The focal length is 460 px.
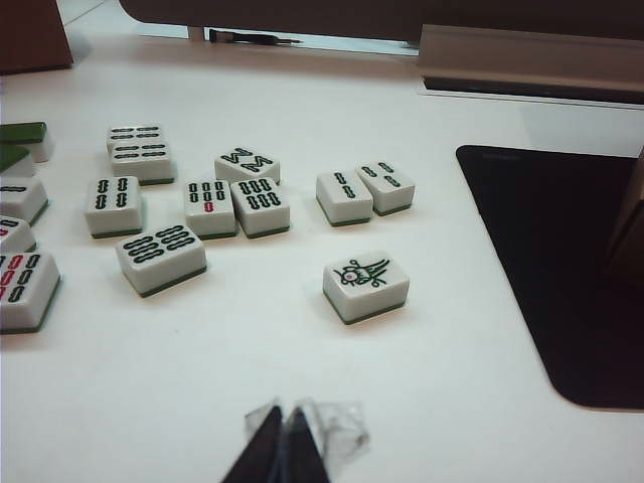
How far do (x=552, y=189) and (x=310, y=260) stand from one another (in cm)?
23.5

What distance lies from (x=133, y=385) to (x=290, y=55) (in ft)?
1.792

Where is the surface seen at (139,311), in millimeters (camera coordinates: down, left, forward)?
(40, 111, 266)

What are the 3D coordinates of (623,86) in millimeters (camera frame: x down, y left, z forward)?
(-223, -417, 653)

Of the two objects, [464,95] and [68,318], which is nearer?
[68,318]

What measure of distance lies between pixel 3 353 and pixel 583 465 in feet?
0.958

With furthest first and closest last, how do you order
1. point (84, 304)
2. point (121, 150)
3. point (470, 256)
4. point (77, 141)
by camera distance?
point (77, 141) → point (121, 150) → point (470, 256) → point (84, 304)

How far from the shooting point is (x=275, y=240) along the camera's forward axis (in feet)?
1.068

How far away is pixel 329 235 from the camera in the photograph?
33.4cm

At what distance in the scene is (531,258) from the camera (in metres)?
0.326

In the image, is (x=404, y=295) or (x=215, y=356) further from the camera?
(x=404, y=295)

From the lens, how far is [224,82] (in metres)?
0.561

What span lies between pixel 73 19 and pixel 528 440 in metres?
0.850

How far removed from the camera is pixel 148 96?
0.512 m

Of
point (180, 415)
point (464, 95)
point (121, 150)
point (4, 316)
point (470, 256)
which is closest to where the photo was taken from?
point (180, 415)

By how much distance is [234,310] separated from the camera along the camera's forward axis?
0.893ft

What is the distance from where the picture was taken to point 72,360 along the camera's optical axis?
0.781 feet

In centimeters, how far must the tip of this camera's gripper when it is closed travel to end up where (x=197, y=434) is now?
13.7

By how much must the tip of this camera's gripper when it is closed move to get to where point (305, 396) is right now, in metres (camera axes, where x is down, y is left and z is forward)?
(0.040, 0.003, 0.135)

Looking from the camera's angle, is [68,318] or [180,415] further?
[68,318]

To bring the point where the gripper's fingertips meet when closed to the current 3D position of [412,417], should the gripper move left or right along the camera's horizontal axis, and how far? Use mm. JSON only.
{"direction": "right", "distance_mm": 49}

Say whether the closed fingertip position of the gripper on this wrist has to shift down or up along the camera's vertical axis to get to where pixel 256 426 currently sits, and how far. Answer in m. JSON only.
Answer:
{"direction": "down", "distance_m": 0.049}

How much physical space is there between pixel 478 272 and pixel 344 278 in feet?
0.341

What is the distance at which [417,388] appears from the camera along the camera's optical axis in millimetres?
238

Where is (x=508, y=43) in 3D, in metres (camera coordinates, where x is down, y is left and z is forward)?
(-0.274, -0.245, 0.633)

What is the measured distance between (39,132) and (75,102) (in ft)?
0.399

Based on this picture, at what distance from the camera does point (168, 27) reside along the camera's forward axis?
2.383 feet
